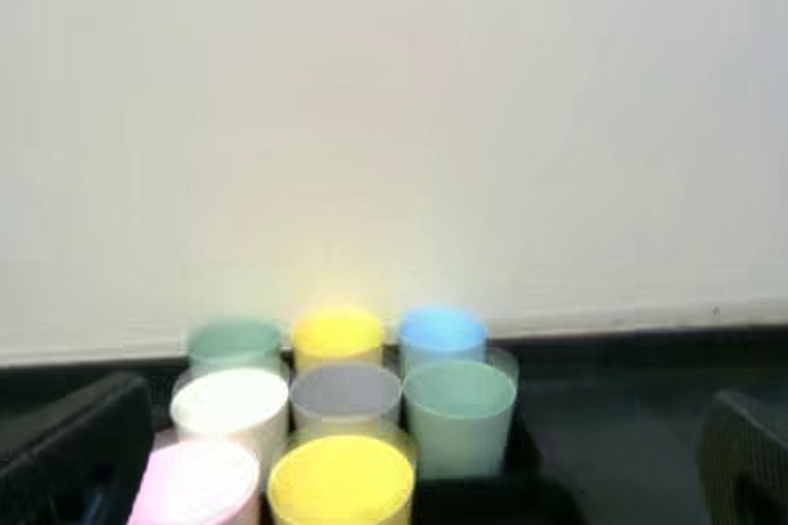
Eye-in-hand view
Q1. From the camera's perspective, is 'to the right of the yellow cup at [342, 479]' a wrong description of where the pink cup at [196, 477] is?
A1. yes

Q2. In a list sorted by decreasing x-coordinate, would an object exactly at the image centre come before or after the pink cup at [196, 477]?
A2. before

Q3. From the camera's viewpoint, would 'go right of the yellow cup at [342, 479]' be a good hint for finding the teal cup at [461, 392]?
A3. yes

